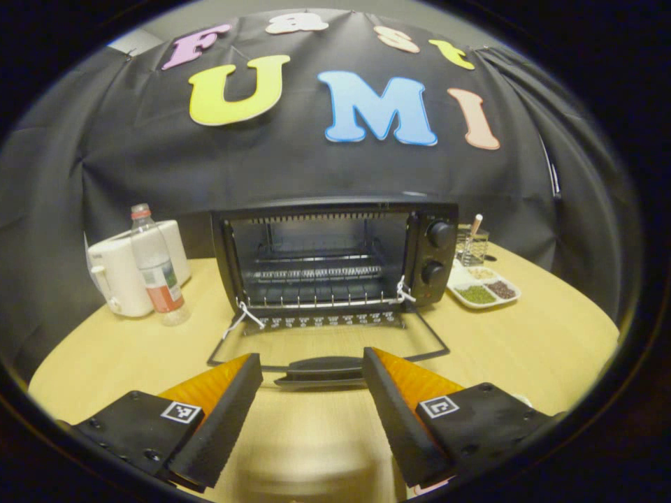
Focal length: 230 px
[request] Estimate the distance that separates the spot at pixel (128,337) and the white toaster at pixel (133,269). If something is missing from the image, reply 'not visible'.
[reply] 15.8 cm
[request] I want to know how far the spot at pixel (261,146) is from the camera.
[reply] 55.7 cm
